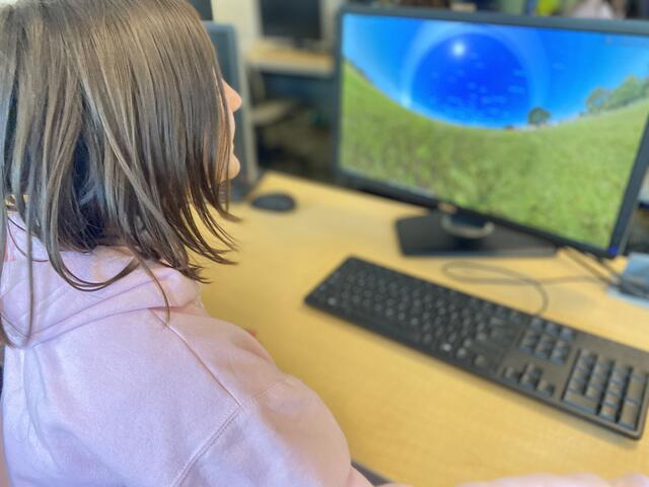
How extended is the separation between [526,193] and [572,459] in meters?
0.42

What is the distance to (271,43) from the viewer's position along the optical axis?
135 inches

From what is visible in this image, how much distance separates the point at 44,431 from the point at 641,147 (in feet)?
2.54

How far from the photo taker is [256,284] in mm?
885

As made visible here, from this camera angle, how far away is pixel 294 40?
3.29 m

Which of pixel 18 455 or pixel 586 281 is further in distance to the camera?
pixel 586 281

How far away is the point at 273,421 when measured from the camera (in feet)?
1.60

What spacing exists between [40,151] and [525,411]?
589 mm

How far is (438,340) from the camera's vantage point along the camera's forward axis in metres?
0.73

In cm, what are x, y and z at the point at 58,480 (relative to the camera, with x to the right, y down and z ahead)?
(-25, 22, 50)

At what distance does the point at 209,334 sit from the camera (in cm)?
51

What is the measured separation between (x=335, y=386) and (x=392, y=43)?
57cm

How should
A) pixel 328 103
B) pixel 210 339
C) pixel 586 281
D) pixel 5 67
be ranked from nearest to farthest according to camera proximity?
1. pixel 5 67
2. pixel 210 339
3. pixel 586 281
4. pixel 328 103

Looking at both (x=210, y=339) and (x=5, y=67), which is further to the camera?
(x=210, y=339)

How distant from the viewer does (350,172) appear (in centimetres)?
105

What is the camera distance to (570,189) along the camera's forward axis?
0.81m

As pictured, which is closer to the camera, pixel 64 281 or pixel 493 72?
pixel 64 281

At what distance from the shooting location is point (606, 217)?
778 mm

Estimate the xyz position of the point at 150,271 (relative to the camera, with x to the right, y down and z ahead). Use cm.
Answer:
(-16, 3, 49)

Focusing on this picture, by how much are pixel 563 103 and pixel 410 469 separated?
0.55 metres

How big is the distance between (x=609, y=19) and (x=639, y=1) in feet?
5.80

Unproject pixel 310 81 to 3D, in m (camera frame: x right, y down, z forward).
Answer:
(-0.09, -1.08, 3.56)

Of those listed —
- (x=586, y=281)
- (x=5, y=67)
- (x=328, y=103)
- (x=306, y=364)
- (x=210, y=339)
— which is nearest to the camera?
(x=5, y=67)
